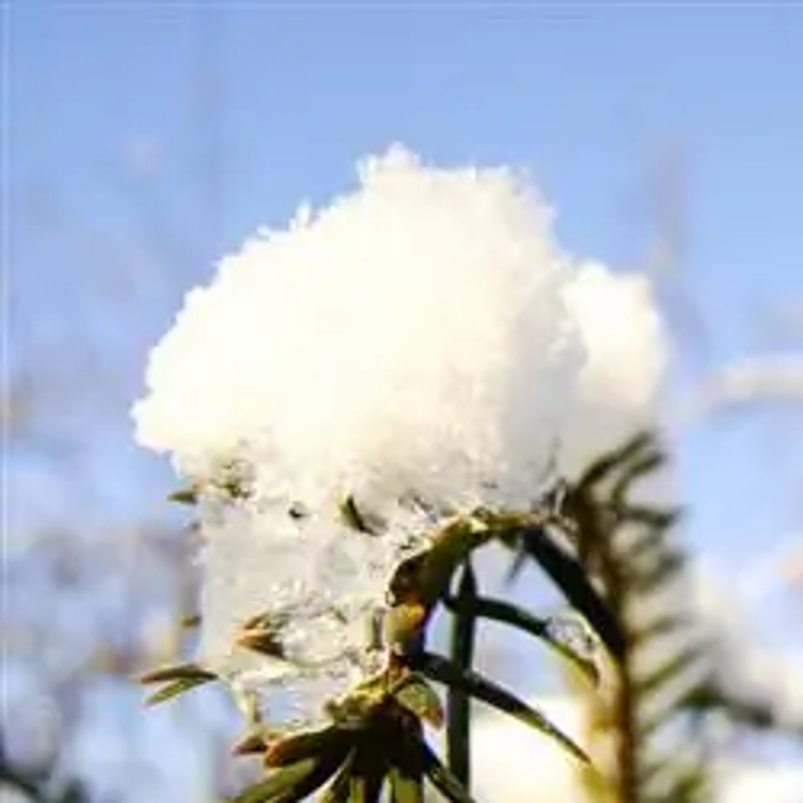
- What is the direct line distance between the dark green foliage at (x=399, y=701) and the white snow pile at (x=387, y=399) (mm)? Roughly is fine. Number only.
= 43
